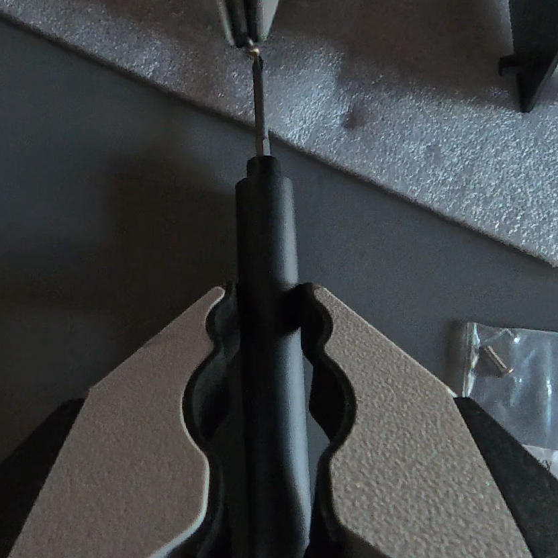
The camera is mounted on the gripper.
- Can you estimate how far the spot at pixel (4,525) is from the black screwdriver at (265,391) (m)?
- It's about 0.073 m.
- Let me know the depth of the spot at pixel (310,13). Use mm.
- Close to 180 mm.
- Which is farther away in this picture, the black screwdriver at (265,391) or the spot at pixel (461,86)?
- Probably the spot at pixel (461,86).
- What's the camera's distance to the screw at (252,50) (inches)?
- I'd estimate 6.6 in.
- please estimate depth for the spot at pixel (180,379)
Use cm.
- About 9.8 cm.
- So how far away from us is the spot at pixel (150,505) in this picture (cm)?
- The spot at pixel (150,505) sits about 7.2 cm away.
